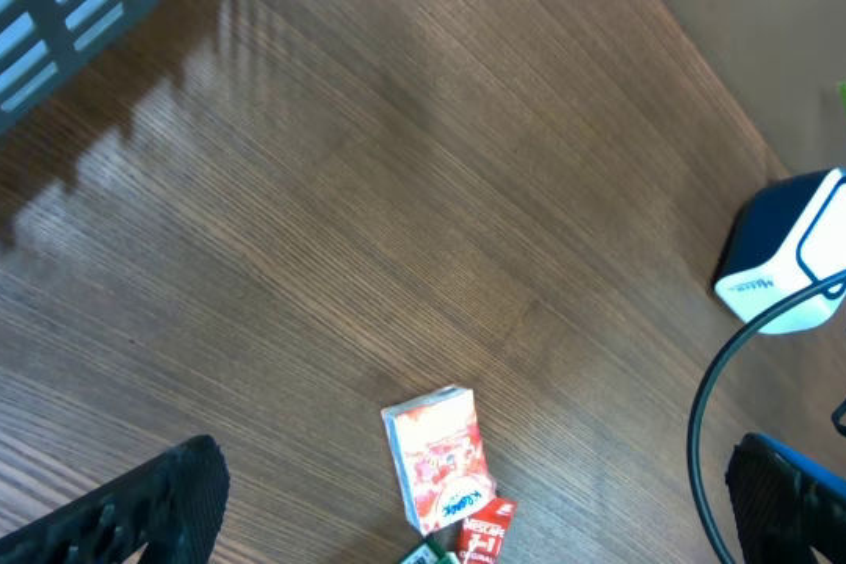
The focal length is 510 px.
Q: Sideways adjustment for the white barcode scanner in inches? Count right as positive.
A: 9.7
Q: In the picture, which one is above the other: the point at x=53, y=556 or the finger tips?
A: the finger tips
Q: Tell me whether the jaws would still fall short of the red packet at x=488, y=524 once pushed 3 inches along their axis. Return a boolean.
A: true
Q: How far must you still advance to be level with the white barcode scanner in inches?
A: 11.6
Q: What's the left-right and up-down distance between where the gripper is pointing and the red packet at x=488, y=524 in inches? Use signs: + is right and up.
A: [0.2, -8.5]
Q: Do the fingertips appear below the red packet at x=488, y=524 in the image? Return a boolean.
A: false
